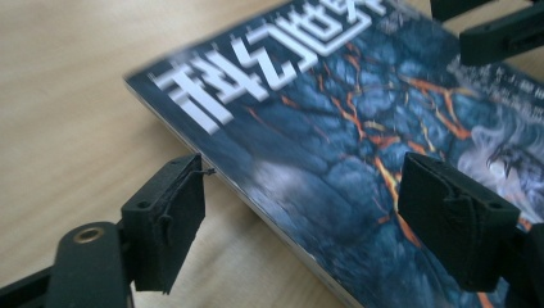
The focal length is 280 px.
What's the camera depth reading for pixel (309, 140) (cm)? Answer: 13
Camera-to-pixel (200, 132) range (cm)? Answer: 12
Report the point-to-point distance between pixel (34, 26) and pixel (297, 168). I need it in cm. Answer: 21
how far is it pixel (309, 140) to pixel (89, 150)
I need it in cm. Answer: 11
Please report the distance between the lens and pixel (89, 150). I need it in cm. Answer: 14
